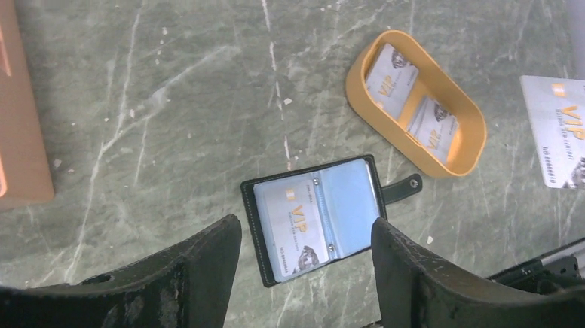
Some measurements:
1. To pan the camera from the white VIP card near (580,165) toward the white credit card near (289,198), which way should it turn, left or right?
left
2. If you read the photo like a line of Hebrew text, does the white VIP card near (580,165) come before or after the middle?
before
